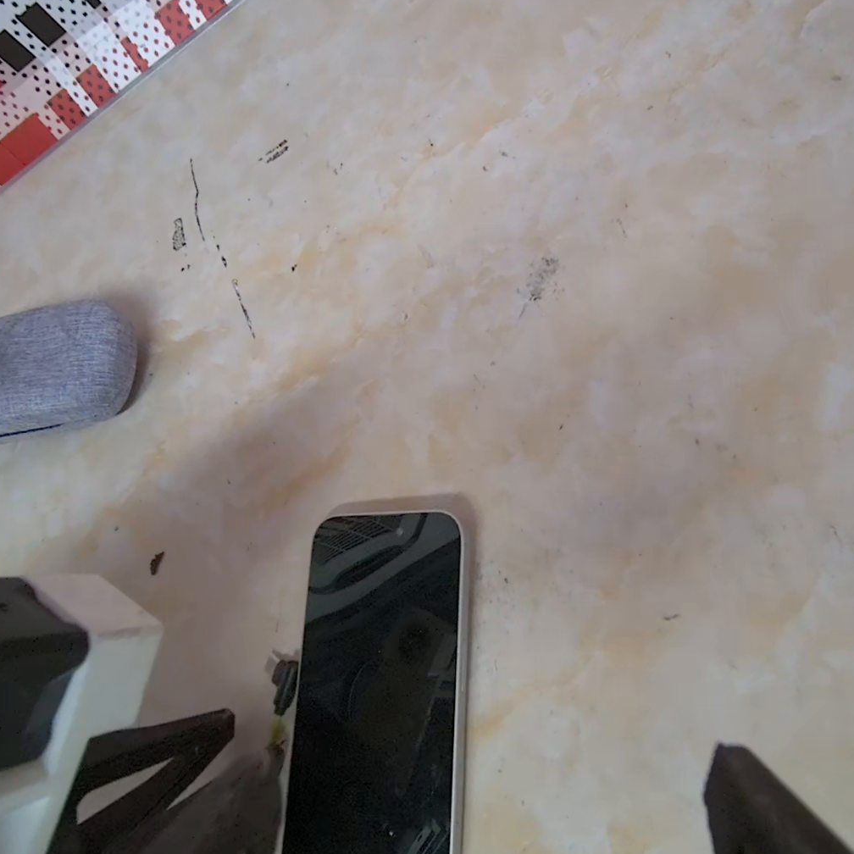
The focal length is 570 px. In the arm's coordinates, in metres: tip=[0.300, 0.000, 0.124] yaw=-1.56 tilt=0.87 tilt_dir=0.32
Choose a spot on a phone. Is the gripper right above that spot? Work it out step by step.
Phone: pixel (374, 767)
Where the gripper would land: (601, 751)
Gap right in the image ≈ -0.085 m
Gap up in the image ≈ -0.007 m
Image right, in the arm's axes = (cos(yaw), sin(yaw)) = (cos(-1.56), sin(-1.56)) = (0.011, -1.000)
Image up, in the arm's axes = (-sin(yaw), cos(yaw)) = (1.000, 0.011)
Move = gap right × image right + gap up × image up = -0.085 × (0.011, -1.000) + (-0.007) × (1.000, 0.011) = (-0.008, 0.085) m
Target = tip + move = (0.300, 0.000) + (-0.008, 0.085) = (0.292, 0.085) m
Distance to move = √((-0.008)² + 0.085²) = 0.085 m
Lined up (within 0.02 m)? 0.085 ≥ 0.02, so no
